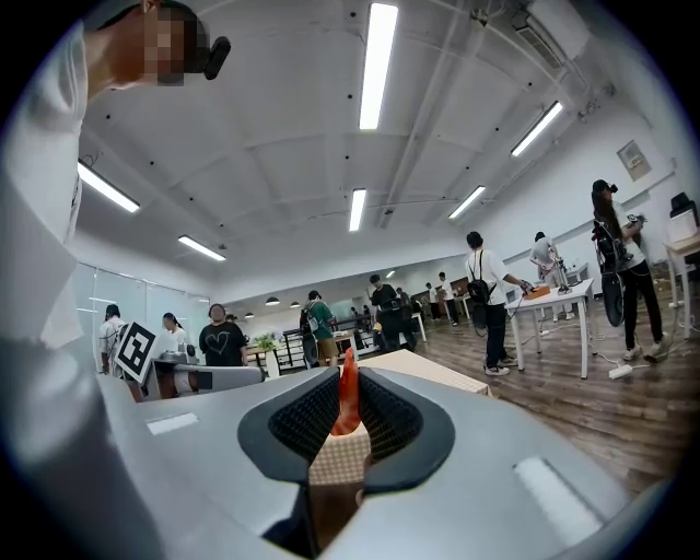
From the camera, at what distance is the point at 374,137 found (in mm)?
2116

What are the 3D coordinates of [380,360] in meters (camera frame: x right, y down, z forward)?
(0.209, 0.540, 1.074)

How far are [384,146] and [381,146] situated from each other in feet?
0.19

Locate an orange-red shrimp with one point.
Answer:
(348,395)

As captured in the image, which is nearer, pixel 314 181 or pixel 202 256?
pixel 314 181

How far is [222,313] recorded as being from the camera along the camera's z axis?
1.80m

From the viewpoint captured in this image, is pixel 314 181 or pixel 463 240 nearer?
pixel 314 181

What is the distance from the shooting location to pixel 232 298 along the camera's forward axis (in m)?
4.03

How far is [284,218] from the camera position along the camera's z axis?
3.69 meters

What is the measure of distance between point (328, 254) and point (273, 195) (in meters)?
2.02

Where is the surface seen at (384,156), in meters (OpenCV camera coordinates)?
(0.619, -2.264, 2.516)

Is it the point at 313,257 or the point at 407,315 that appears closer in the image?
the point at 407,315

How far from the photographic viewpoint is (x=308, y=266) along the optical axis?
4309mm

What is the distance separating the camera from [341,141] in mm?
2122

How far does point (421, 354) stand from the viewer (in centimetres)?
292.7

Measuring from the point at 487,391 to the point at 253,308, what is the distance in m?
6.55

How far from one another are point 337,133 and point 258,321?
6011 millimetres

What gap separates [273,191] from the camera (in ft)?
9.42
